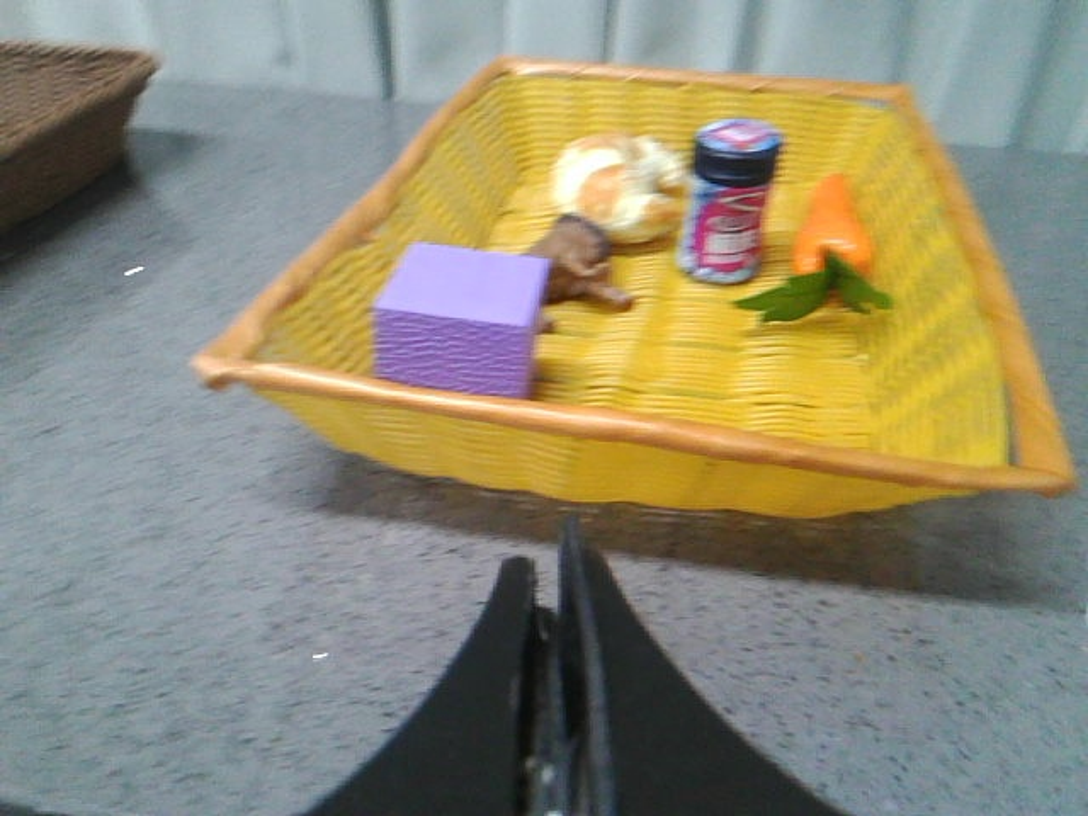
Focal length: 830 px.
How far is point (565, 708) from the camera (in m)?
0.099
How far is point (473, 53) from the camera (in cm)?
73.1
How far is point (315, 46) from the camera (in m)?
0.746
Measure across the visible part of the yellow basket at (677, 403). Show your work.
Physical size ≈ 29.6 cm
Opposite edges: (297, 261), (1017, 313)
Size in the image = √((1017 - 297)² + (313 - 261)²) = 722 px
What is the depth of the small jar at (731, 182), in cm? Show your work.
Physical size ≈ 8.6 cm
Opposite edges: (716, 281), (742, 119)
Size in the image = √((742 - 716)² + (281 - 119)²) = 164 px
Depth = focal length × physical size / size in the image = 830 × 8.6 / 164 = 43.5 cm
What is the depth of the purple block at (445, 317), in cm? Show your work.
Physical size ≈ 6.2 cm
Opposite edges: (374, 308), (536, 329)
Size in the image = √((536 - 374)² + (329 - 308)²) = 163 px
Depth = focal length × physical size / size in the image = 830 × 6.2 / 163 = 31.6 cm
